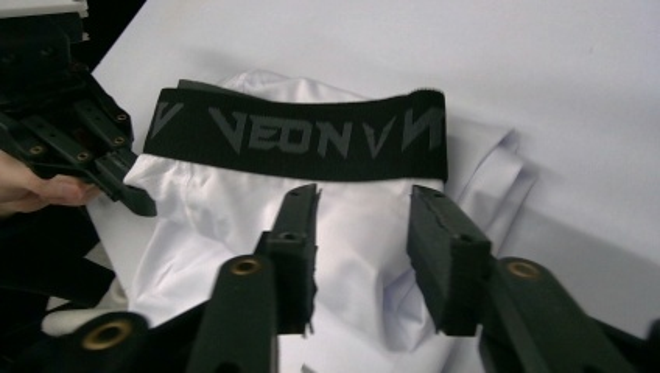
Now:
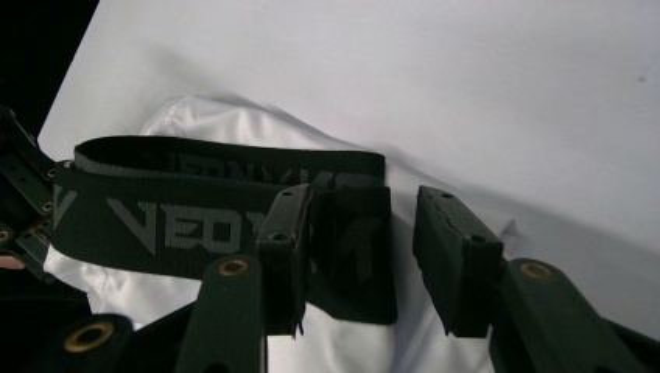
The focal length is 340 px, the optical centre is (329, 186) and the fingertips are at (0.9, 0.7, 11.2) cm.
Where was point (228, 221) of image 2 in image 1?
[301, 128]
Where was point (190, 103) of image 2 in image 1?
[257, 73]
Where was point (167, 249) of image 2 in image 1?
[249, 150]
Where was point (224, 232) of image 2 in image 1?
[298, 136]
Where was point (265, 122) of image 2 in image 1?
[322, 88]
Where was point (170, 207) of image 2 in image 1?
[257, 117]
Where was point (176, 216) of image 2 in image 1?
[261, 124]
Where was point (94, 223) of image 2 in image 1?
[197, 126]
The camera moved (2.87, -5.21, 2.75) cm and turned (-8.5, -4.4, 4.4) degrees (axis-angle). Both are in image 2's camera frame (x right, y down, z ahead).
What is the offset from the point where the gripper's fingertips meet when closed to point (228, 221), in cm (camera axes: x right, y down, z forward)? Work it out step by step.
In image 1: (301, 128)
Lens distortion: small
Corrected for the turn = (301, 128) rotated by (8.5, 4.4, -4.4) degrees = (320, 76)
Parallax in y = 76 - 221 = -145 px
Pixels from centre = 76 - 186 = -110 px
Depth = (focal length · move down - pixels from centre · move ahead) / parallax = (340 · (-5.21) - (-110) · 2.75) / (-145) = (-1771.4 - (-302.5)) / (-145) = -1468.9 / (-145) = 10.1 cm
Right of the camera = (x - centre x) · depth / focal length = (228 - 329) · 10.1 / 340 = -3.0 cm
Down from the camera = (y - centre y) · depth / focal length = (221 - 186) · 10.1 / 340 = 1.0 cm
From the fingertips = (right, down, depth) - fingertips = (-3.0, 1.0, 10.1) - (0.9, 0.7, 11.2) = (-3.9, 0.3, -1.1) cm
Between the fingers? maybe
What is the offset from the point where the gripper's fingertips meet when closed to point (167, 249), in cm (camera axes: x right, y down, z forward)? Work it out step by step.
In image 1: (249, 150)
Lens distortion: small
Corrected for the turn = (249, 150) rotated by (8.5, 4.4, -4.4) degrees = (270, 104)
Parallax in y = 104 - 249 = -145 px
Pixels from centre = 104 - 186 = -82 px
Depth = (focal length · move down - pixels from centre · move ahead) / parallax = (340 · (-5.21) - (-82) · 2.75) / (-145) = (-1771.4 - (-225.5)) / (-145) = -1545.9 / (-145) = 10.7 cm
Right of the camera = (x - centre x) · depth / focal length = (167 - 329) · 10.7 / 340 = -5.1 cm
Down from the camera = (y - centre y) · depth / focal length = (249 - 186) · 10.7 / 340 = 2.0 cm
From the fingertips = (right, down, depth) - fingertips = (-5.1, 2.0, 10.7) - (0.9, 0.7, 11.2) = (-6.0, 1.3, -0.5) cm
Between the fingers? no
